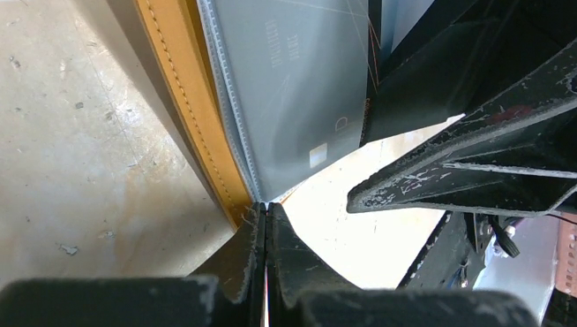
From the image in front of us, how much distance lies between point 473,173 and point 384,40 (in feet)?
0.195

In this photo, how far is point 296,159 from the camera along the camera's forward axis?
148 mm

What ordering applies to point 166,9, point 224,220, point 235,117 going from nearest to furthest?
point 166,9 < point 235,117 < point 224,220

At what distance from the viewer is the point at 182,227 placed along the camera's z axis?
13.1cm

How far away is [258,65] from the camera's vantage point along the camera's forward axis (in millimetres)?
116

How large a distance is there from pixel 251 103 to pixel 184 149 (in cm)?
2.7

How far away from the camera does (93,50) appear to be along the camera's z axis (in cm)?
10.0

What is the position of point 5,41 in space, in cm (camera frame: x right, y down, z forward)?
(-6.7, -2.9, 8.6)

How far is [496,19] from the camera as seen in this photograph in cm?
14.2

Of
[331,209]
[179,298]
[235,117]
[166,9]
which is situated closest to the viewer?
[179,298]

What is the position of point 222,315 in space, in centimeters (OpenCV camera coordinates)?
(-0.7, 1.5, 3.8)

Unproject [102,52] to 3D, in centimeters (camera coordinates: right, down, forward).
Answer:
(-5.2, -3.1, 10.2)

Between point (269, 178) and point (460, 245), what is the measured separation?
27.0 cm

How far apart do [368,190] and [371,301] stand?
10.6 cm

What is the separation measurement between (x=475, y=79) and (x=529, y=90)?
0.164 ft

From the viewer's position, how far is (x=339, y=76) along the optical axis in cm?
13.7

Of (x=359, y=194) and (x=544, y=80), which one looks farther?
(x=359, y=194)

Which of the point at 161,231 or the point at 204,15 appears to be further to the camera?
the point at 161,231

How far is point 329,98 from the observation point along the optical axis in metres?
0.140

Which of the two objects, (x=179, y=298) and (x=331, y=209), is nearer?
(x=179, y=298)

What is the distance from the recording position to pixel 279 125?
134 millimetres

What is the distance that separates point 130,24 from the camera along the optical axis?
4.19 inches

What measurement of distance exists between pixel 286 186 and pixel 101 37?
0.277 feet
